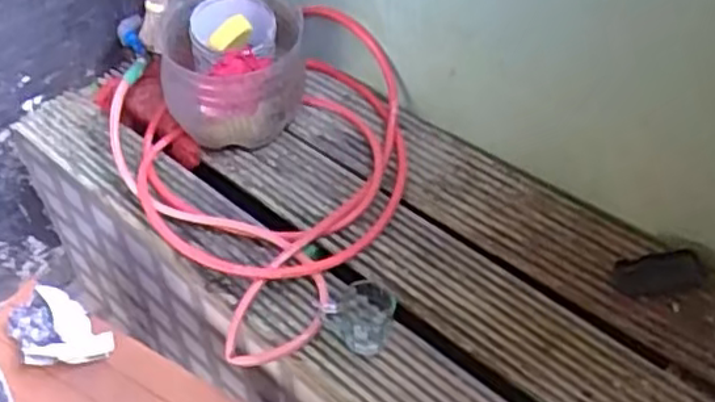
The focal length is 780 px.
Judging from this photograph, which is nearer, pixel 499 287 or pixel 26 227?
pixel 499 287

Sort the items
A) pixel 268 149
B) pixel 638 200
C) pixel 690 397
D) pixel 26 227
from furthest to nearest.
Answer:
pixel 26 227
pixel 268 149
pixel 638 200
pixel 690 397

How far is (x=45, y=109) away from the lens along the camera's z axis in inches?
52.46

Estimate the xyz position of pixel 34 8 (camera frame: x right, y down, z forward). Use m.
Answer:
(-0.520, -0.310, 1.189)

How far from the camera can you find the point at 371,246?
46.40 inches

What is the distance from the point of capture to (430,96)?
4.073 ft

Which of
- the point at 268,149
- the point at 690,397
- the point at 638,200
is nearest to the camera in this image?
the point at 690,397

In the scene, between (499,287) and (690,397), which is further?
(499,287)

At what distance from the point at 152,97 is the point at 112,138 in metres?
0.105

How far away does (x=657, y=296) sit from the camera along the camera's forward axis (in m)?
1.113

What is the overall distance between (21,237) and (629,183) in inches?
43.20

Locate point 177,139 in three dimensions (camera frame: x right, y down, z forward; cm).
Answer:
(-29.7, -10.0, 125.9)

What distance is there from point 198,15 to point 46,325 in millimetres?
545

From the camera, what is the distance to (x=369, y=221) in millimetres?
1195

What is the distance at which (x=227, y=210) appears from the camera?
3.967 feet

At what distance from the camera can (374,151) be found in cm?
126.2

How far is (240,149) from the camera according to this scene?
1.262m

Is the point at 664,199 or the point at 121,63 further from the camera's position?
the point at 121,63

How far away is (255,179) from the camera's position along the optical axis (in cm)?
124.6

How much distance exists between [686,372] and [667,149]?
0.285 metres

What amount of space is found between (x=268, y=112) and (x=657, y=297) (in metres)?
0.598

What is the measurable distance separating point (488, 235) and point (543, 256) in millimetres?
79

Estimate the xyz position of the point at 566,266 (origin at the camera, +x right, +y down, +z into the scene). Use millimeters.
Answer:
(282, 88, 1150)
